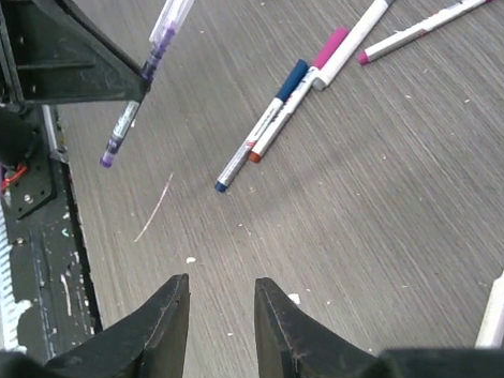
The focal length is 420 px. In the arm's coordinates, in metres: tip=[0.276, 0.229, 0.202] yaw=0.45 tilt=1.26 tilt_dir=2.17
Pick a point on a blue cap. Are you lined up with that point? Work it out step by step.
Blue cap: pixel (300, 69)
Where the gripper would land, going straight down: (334, 340)
Gap right in the picture ≈ -0.005 m
Gap up in the picture ≈ 0.238 m
Picture right, in the arm's axes = (cos(yaw), sin(yaw)) = (cos(0.45), sin(0.45)) = (0.900, 0.435)
Picture up, in the arm's axes = (-sin(yaw), cos(yaw)) = (-0.435, 0.900)
Move = gap right * picture right + gap up * picture up = -0.005 * (0.900, 0.435) + 0.238 * (-0.435, 0.900) = (-0.108, 0.212) m
Target = tip + move = (0.276, 0.229) + (-0.108, 0.212) = (0.168, 0.441) m
Length of the move = sqrt((-0.108)^2 + 0.212^2) = 0.238 m
Lined up (within 0.02 m)? 0.238 >= 0.02, so no
